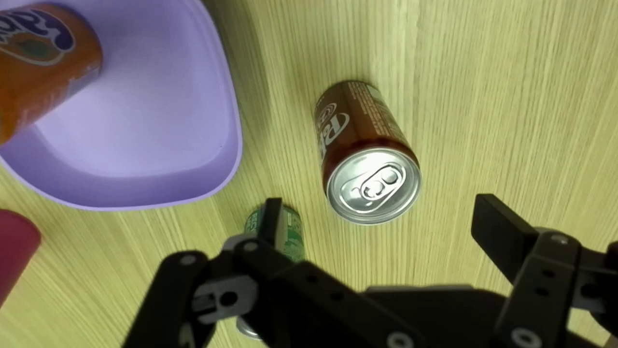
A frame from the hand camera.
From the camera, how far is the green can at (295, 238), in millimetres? 303 millimetres
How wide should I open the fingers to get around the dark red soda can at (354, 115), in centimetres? 5.4 centimetres
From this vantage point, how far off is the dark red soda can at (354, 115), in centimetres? 21.6 centimetres
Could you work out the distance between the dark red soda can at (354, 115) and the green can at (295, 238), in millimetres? 133 millimetres
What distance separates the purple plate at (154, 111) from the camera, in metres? 0.276 metres
